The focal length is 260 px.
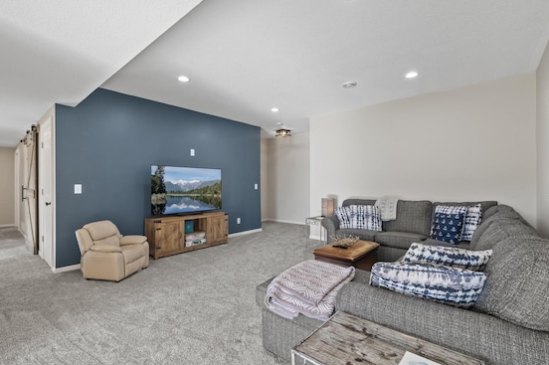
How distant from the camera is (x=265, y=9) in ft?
6.84

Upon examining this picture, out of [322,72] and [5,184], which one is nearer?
[322,72]

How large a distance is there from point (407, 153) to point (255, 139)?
331cm

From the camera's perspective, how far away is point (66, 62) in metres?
2.22

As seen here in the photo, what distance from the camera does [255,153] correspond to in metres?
6.39

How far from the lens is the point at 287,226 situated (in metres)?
7.08

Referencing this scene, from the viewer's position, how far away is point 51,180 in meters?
3.47

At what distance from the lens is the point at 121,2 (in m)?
1.53

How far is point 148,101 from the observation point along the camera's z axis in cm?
432

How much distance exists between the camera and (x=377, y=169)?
4710 mm

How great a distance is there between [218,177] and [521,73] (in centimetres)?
467

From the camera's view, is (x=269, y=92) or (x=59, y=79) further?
(x=269, y=92)

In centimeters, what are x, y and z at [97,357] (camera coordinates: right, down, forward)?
(-119, 118, 168)

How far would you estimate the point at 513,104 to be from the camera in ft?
12.0

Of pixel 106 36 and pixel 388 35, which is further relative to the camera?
pixel 388 35

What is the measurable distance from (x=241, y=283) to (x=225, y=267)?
68cm

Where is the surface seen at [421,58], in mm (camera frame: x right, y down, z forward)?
(1591, -1353, 3015)

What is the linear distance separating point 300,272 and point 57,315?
2213 millimetres

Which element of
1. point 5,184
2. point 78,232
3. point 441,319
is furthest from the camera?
point 5,184

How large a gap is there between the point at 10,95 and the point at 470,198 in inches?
245

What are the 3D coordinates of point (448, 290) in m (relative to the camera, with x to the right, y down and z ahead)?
(0.80, 0.51, 1.26)

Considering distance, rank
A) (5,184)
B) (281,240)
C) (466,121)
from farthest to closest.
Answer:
(5,184)
(281,240)
(466,121)

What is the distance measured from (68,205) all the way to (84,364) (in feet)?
8.52
